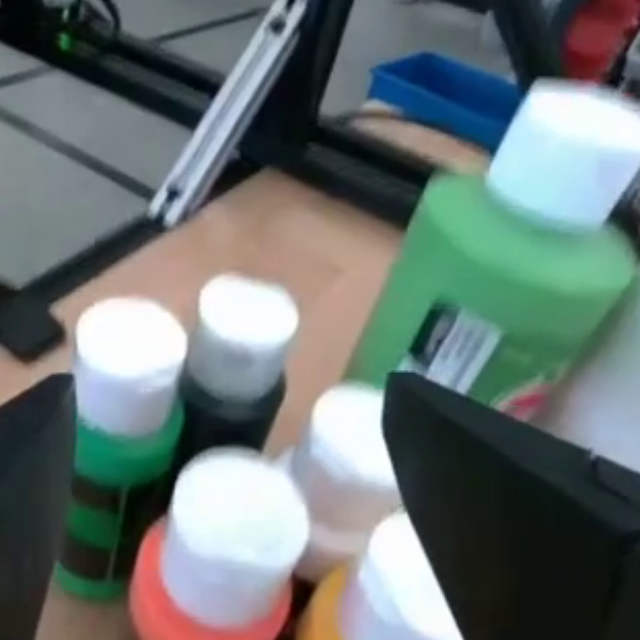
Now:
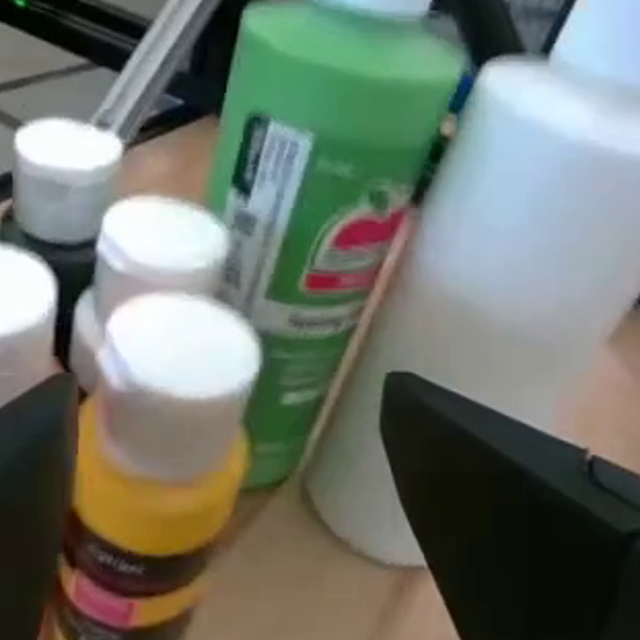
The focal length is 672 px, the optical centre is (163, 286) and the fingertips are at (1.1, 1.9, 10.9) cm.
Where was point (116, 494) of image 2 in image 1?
out of view
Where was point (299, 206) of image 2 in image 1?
[477, 384]
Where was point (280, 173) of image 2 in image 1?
[465, 356]
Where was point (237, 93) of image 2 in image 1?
[413, 270]
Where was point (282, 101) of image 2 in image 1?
[469, 295]
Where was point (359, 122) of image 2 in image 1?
[544, 322]
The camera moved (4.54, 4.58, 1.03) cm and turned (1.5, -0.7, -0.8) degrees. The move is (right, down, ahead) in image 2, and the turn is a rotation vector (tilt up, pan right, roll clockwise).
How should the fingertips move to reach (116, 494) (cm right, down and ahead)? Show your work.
Same point in image 1: out of view, so can't triangulate
Depth ≈ 11.3 cm
Right of the camera = (x - centre x) · depth / focal length = (116 - 163) · 11.3 / 672 = -0.8 cm
Down from the camera = (y - centre y) · depth / focal length = (494 - 286) · 11.3 / 672 = 3.5 cm
From the fingertips = (right, down, depth) - fingertips = (-0.8, 3.5, 11.3) - (1.1, 1.9, 10.9) = (-1.9, 1.6, 0.4) cm
Between the fingers? maybe
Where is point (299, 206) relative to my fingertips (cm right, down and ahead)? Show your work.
Same point in image 1: (477, 384)
Lens distortion: small
Corrected for the turn = (477, 384) rotated by (-1.5, 0.7, 0.8) degrees = (487, 407)
Parallax in y = 407 - 206 = 201 px
Pixels from centre = 407 - 286 = 121 px
Depth = (focal length · move down - pixels from centre · move ahead) / parallax = (672 · 4.58 - 121 · 1.03) / 201 = (3077.76 - 124.63) / 201 = 2953.13 / 201 = 14.7 cm
Right of the camera = (x - centre x) · depth / focal length = (299 - 163) · 14.7 / 672 = 3.0 cm
Down from the camera = (y - centre y) · depth / focal length = (206 - 286) · 14.7 / 672 = -1.8 cm
From the fingertips = (right, down, depth) - fingertips = (3.0, -1.8, 14.7) - (1.1, 1.9, 10.9) = (1.9, -3.7, 3.8) cm
Between the fingers? no
